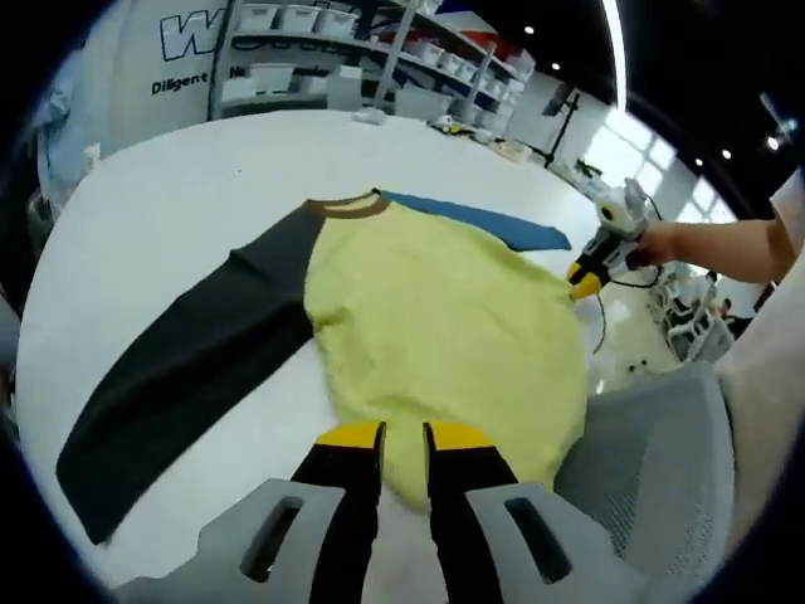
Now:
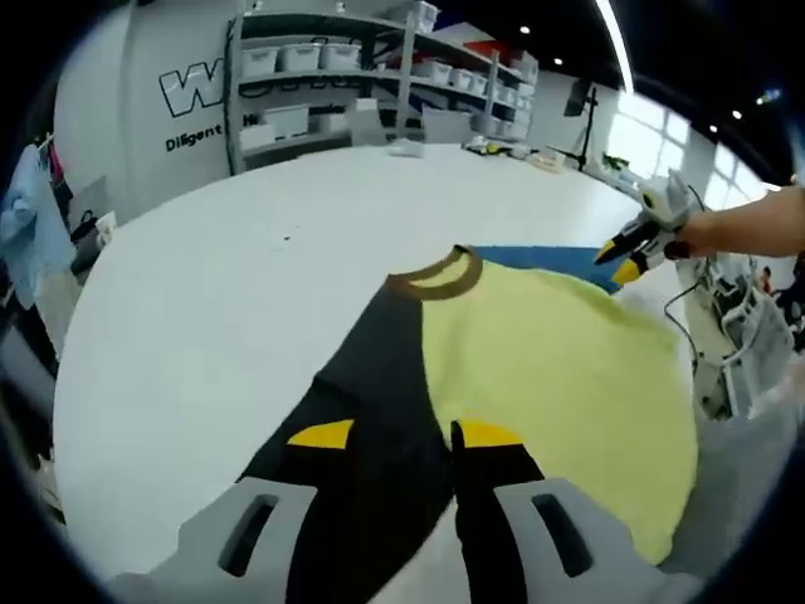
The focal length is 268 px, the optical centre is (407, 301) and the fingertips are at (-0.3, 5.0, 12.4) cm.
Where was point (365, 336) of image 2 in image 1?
[276, 234]
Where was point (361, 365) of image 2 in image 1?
[267, 250]
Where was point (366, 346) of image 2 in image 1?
[275, 240]
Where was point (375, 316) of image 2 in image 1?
[287, 223]
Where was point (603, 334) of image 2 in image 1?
[490, 272]
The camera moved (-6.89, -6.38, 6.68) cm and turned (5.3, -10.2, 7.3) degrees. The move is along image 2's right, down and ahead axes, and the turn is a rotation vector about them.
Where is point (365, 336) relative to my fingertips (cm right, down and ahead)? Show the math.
In image 1: (276, 234)
Lens distortion: too large to triangulate
Depth by eye ≈ 23.3 cm
Right of the camera = (x - centre x) · depth / focal length = (365 - 407) · 23.3 / 268 = -3.7 cm
Down from the camera = (y - centre y) · depth / focal length = (336 - 301) · 23.3 / 268 = 3.0 cm
From the fingertips = (right, down, depth) - fingertips = (-3.7, 3.0, 23.3) - (-0.3, 5.0, 12.4) = (-3.4, -2.0, 10.9) cm
If I closed now, would that point be between the fingertips? no
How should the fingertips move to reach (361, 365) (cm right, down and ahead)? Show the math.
In image 1: (267, 250)
Lens distortion: too large to triangulate
Depth by eye ≈ 20.9 cm
Right of the camera ≈ -3.7 cm
Down from the camera ≈ 5.2 cm
From the fingertips = (right, down, depth) - fingertips = (-3.7, 5.2, 20.9) - (-0.3, 5.0, 12.4) = (-3.4, 0.2, 8.5) cm
If I closed now, would that point be between the fingertips? no
